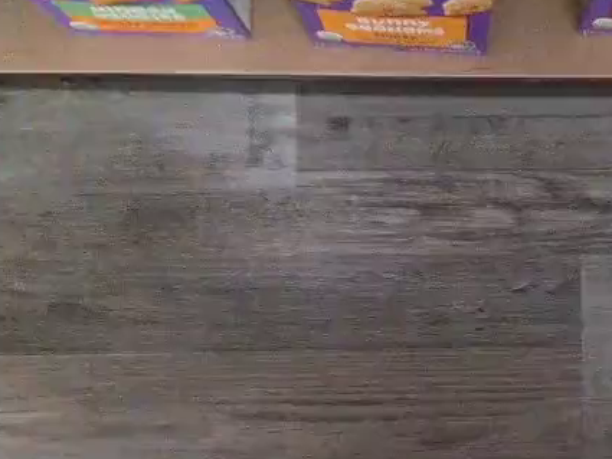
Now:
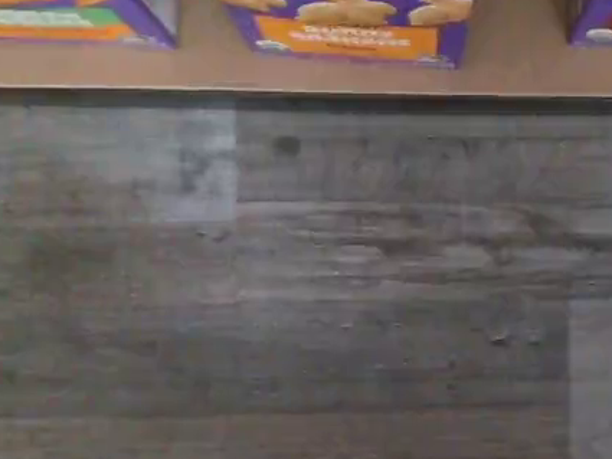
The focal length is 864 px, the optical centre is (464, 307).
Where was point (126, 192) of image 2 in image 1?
[205, 163]
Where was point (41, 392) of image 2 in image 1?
[134, 330]
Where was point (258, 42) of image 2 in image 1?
[318, 33]
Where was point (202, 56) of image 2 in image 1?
[271, 46]
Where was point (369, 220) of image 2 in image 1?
[409, 186]
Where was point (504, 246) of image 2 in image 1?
[525, 209]
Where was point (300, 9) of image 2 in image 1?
[355, 3]
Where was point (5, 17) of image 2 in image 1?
[115, 13]
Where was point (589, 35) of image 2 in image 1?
[595, 24]
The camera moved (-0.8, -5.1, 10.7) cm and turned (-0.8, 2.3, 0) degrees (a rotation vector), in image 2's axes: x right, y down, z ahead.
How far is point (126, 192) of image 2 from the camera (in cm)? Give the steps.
In image 1: (205, 163)
Lens distortion: small
Without the rotation = (205, 163) rotated by (0.8, -2.3, 0) degrees = (166, 149)
Disparity in y = 149 - 192 = -43 px
Pixels from centre = 149 - 307 = -158 px
Depth = (focal length * move down - pixels from centre * move ahead) / disparity = (864 * (-5.1) - (-158) * 10.7) / (-43) = (-4406.4 - (-1690.6)) / (-43) = -2715.8 / (-43) = 63.2 cm
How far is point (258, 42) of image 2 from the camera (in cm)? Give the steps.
In image 1: (318, 33)
Lens distortion: small
Without the rotation = (318, 33) rotated by (0.8, -2.3, 0) degrees = (281, 18)
Disparity in y = 18 - 42 = -24 px
Pixels from centre = 18 - 307 = -289 px
Depth = (focal length * move down - pixels from centre * move ahead) / disparity = (864 * (-5.1) - (-289) * 10.7) / (-24) = (-4406.4 - (-3092.3)) / (-24) = -1314.1 / (-24) = 54.8 cm
